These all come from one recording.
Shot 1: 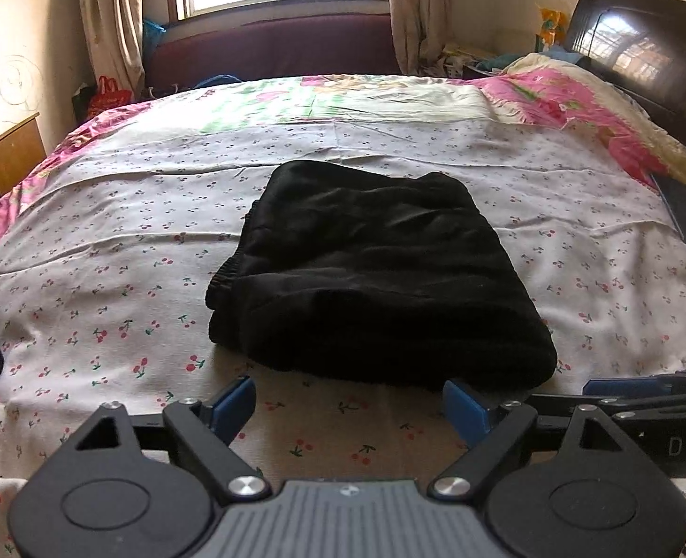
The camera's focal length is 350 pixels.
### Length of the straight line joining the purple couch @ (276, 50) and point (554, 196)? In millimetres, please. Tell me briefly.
About 1981 mm, straight-line.

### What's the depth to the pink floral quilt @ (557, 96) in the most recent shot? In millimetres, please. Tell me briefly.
673 mm, roughly.

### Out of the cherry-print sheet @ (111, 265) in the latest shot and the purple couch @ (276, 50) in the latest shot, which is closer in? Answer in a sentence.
It's the cherry-print sheet.

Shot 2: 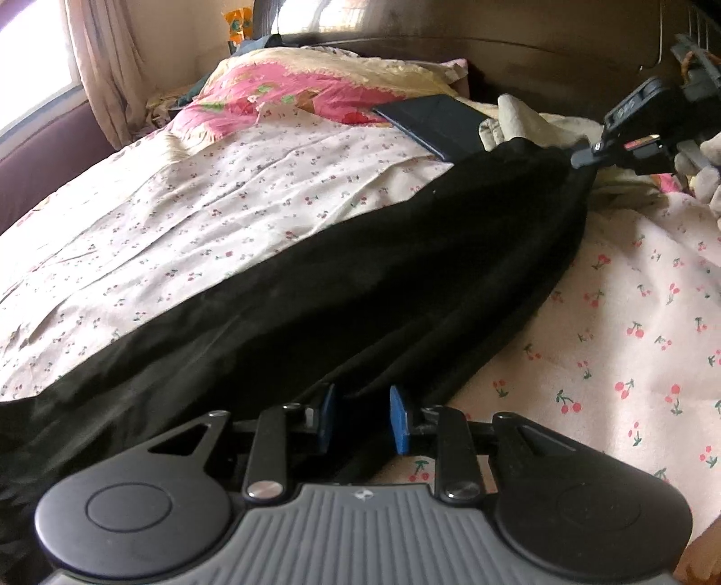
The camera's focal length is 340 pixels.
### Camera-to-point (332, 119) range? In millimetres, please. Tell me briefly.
Roughly 511 mm from the viewpoint.

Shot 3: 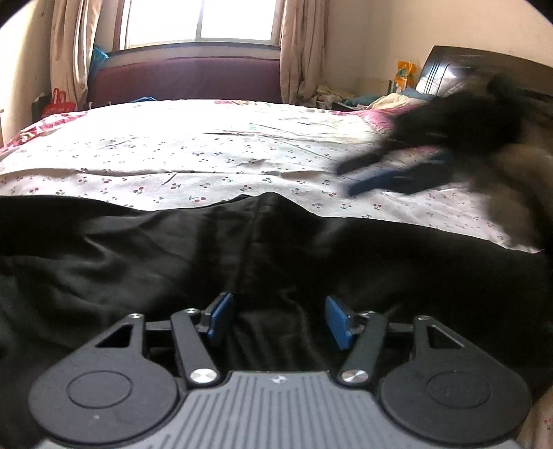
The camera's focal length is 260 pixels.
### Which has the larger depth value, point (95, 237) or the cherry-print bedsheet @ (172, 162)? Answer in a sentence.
The farther one is the cherry-print bedsheet @ (172, 162).

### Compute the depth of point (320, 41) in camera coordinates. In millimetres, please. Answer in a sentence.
Its depth is about 1605 mm.

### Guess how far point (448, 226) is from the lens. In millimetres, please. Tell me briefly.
Close to 275 mm.

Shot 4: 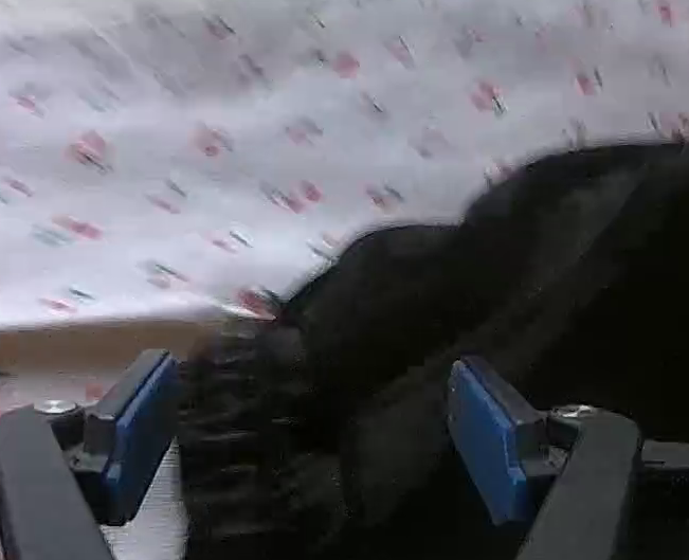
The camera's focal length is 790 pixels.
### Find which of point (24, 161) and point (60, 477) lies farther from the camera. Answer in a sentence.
Point (24, 161) is deeper.

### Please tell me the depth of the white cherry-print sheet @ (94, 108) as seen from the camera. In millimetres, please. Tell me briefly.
Looks like 287 mm.

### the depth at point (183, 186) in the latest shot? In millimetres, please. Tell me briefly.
263 mm or so.

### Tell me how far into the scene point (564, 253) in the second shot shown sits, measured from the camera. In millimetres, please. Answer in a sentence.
Its depth is about 213 mm.

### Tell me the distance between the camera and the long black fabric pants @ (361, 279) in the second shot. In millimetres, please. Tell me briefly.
Maybe 180 mm.

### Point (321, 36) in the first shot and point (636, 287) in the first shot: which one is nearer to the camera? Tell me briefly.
Point (636, 287) in the first shot, I think.

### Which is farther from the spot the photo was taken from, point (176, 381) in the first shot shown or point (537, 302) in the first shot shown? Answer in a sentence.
Point (537, 302) in the first shot shown sits farther back.

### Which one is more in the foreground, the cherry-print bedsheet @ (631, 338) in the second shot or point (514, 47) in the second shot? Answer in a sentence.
The cherry-print bedsheet @ (631, 338) in the second shot is the nearer one.

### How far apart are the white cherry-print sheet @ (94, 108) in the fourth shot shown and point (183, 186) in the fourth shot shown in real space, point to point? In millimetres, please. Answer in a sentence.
They're about 58 mm apart.

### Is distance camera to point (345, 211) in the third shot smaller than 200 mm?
No.

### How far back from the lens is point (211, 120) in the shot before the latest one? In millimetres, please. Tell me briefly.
Around 575 mm.

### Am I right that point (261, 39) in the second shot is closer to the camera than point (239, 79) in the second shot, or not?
No.

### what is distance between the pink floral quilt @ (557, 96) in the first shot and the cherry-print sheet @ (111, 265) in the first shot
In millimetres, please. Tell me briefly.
Estimated: 966 mm.

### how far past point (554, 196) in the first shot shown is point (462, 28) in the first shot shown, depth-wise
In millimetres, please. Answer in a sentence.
Point (462, 28) in the first shot shown sits 1273 mm further back.

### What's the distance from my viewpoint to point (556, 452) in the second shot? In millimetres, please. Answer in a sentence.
It's about 69 mm away.

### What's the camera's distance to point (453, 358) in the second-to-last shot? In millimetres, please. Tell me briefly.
58 mm, roughly.

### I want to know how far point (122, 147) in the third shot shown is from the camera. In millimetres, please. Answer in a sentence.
The depth is 369 mm.

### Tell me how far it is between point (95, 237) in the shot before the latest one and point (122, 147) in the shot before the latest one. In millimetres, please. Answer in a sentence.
They're about 304 mm apart.

